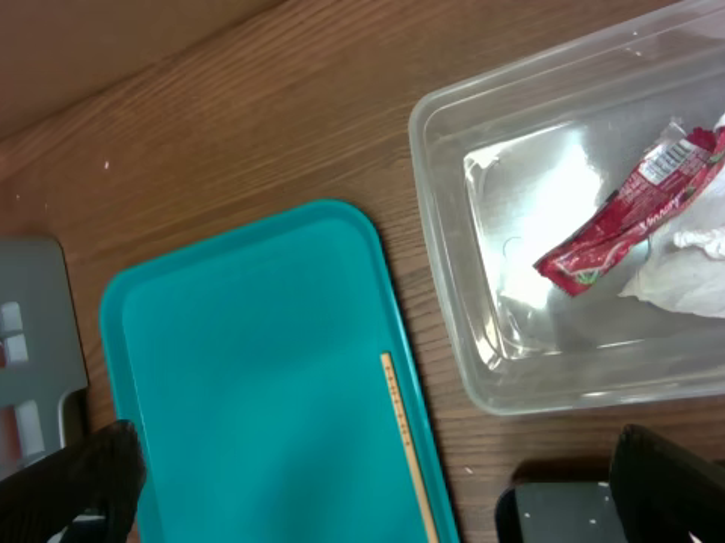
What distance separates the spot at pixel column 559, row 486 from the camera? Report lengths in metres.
0.339
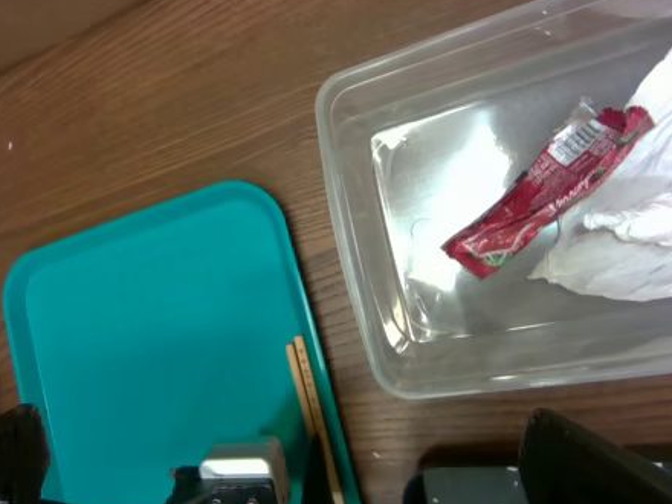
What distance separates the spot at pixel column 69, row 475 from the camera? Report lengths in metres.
0.442
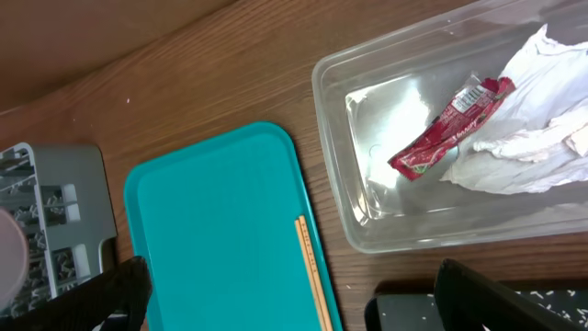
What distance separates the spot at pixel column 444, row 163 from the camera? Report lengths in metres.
0.330
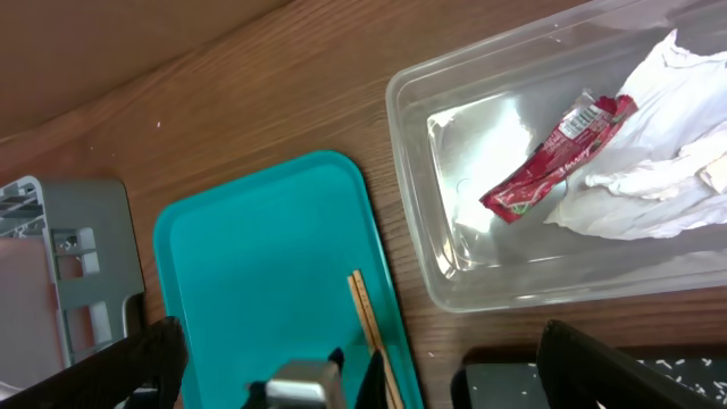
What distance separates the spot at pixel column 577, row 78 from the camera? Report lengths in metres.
0.327
